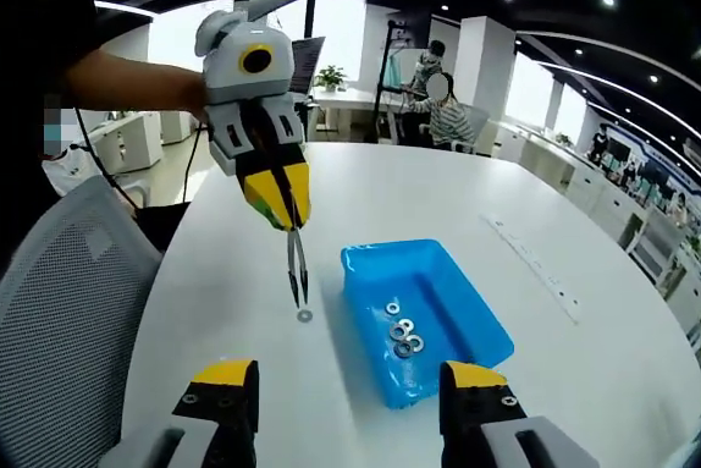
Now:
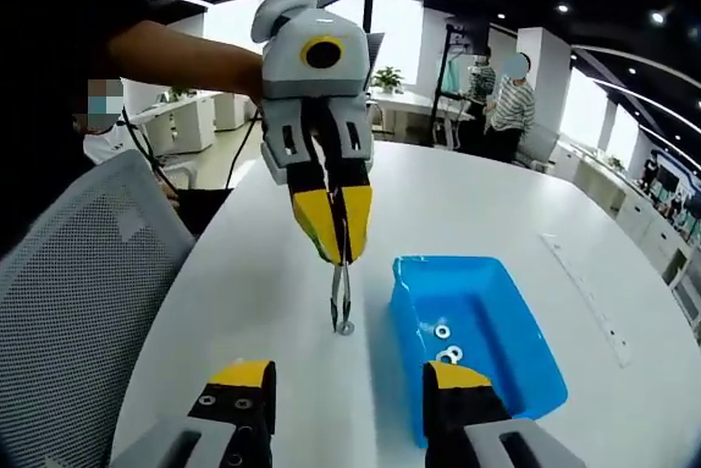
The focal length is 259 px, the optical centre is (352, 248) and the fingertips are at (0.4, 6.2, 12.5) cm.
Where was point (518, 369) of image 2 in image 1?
[466, 331]
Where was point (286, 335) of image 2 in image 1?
[255, 329]
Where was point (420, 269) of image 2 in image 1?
[367, 256]
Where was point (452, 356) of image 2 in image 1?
[404, 327]
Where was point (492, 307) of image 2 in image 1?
[437, 282]
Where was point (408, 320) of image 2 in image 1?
[361, 302]
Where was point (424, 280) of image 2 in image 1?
[372, 266]
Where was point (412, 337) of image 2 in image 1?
[366, 317]
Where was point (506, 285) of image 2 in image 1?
[446, 262]
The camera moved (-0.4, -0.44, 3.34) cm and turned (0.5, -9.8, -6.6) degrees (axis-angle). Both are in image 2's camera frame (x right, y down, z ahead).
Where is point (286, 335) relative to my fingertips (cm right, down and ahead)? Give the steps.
Same point in image 1: (255, 329)
Lens distortion: small
Without the rotation = (255, 329) rotated by (-0.5, 9.8, 6.6) degrees = (294, 319)
Disparity in y = 319 - 335 = -16 px
Pixels from centre = 319 - 248 = 71 px
Depth = (focal length * move down - pixels from centre * move ahead) / disparity = (259 * (-0.44) - 71 * 3.34) / (-16) = (-113.96 - 237.14) / (-16) = -351.1 / (-16) = 21.9 cm
Right of the camera ≈ -6.0 cm
Down from the camera ≈ 7.8 cm
From the fingertips = (right, down, depth) - fingertips = (-6.0, 7.8, 21.9) - (0.4, 6.2, 12.5) = (-6.4, 1.6, 9.4) cm
If I closed now, would that point be between the fingertips? no
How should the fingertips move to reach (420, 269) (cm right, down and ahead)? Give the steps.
Same point in image 1: (367, 256)
Lens distortion: too large to triangulate
Depth ≈ 24.2 cm
Right of the camera ≈ 6.6 cm
Down from the camera ≈ 2.0 cm
From the fingertips = (right, down, depth) - fingertips = (6.6, 2.0, 24.2) - (0.4, 6.2, 12.5) = (6.2, -4.2, 11.7) cm
If I closed now, would that point be between the fingertips? no
